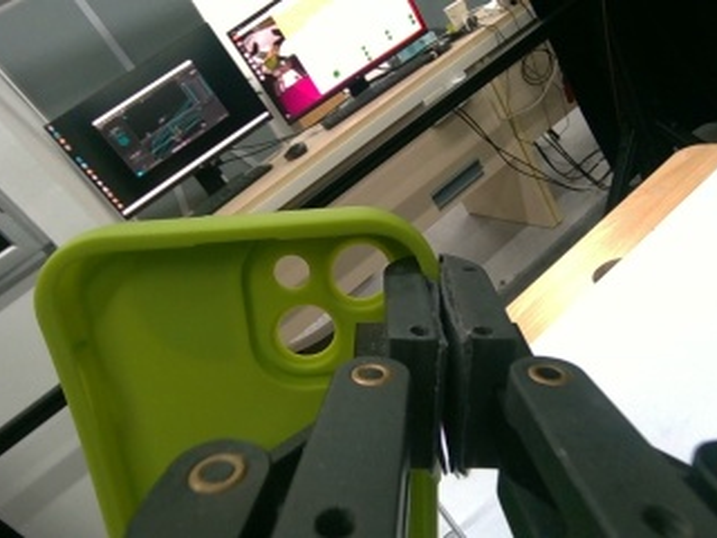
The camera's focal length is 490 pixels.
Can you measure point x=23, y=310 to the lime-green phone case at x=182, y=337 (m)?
1.33 m

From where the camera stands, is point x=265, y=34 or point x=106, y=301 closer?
Point x=106, y=301

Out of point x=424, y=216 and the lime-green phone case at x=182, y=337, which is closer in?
The lime-green phone case at x=182, y=337

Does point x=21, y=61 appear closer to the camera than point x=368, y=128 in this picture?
No

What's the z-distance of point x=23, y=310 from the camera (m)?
1.20 m

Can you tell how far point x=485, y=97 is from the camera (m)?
1.59 m

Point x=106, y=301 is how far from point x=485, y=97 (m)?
1.65 m

